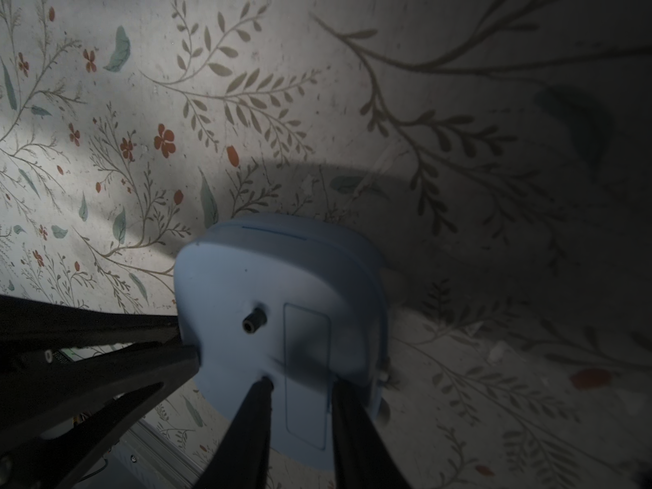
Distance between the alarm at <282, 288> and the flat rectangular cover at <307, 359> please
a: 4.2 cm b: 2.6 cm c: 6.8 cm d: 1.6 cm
b
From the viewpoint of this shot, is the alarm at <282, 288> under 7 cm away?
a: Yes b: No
b
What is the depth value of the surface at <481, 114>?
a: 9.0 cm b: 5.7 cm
a
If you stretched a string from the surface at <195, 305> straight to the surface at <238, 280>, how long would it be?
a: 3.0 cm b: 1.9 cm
a
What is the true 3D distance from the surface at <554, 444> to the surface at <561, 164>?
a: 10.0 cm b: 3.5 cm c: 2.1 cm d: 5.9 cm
a
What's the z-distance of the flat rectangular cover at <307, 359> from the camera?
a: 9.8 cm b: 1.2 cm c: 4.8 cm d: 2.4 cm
a
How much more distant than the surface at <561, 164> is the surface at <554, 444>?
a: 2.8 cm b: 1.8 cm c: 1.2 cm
a
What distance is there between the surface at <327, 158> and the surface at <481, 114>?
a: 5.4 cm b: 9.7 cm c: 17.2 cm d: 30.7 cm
a
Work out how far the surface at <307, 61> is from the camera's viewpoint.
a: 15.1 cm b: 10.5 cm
b
